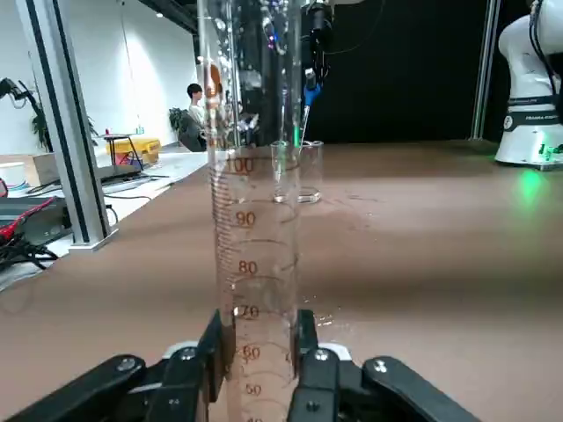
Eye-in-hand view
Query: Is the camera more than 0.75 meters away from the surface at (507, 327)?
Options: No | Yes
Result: No
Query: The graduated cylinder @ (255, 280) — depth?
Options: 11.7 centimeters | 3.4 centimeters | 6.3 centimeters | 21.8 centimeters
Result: 11.7 centimeters
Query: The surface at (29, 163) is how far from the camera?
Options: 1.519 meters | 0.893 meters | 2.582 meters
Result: 0.893 meters
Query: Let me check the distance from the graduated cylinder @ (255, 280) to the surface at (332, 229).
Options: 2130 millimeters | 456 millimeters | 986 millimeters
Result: 456 millimeters
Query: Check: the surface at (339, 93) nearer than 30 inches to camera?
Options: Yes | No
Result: No
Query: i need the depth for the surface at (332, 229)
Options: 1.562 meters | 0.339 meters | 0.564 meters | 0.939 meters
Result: 0.564 meters
